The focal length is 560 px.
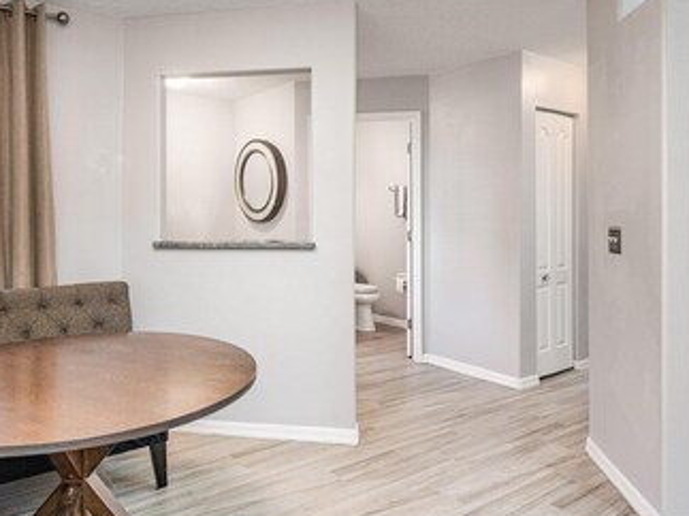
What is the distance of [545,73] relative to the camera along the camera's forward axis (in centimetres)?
449

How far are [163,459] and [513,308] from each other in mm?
2854

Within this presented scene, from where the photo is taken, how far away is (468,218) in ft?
15.7

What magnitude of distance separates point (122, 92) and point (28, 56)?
0.57 m

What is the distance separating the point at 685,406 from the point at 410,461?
128cm

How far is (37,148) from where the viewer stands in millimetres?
2854

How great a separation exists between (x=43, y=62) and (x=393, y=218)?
4.47 metres

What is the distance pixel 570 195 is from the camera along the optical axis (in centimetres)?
486

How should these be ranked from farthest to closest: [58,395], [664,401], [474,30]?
1. [474,30]
2. [664,401]
3. [58,395]

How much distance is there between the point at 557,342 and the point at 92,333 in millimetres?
3682

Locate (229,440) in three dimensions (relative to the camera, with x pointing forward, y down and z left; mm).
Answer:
(3244, 1029, 680)

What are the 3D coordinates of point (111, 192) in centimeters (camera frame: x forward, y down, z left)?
(328, -41, 145)

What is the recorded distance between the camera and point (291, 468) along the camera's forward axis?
293 cm

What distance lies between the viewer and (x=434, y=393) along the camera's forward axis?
4274 mm

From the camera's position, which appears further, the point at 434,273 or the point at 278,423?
the point at 434,273

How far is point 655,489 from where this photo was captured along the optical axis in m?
2.52

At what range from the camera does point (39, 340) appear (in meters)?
2.42

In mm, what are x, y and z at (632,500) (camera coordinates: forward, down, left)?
(2700, 1036, -1227)

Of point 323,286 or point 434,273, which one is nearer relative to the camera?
point 323,286

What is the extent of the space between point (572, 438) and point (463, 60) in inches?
111

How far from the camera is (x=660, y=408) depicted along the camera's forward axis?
8.06 ft

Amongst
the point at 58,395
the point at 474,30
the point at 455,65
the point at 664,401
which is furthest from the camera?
the point at 455,65
